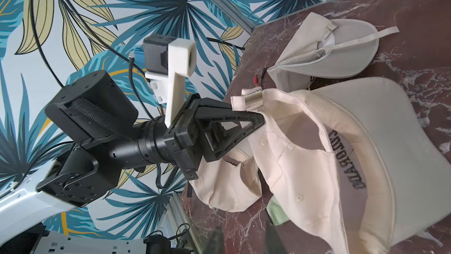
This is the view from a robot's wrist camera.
In the end effector frame, what up/down move lines me up with the metal buckle at (253, 98)? Give it in centimetres.
up 1.4 cm
my fingertips and the pale cap at (329, 48), less than 20 cm apart? Yes or no?
no
Give me the side offset to the metal buckle at (253, 98), measured from the fingertips. Give it in centimetres.
right 1.1 cm
remaining TCP advance to the metal buckle at (253, 98)? Give it in centimetres.
around 15.2 cm
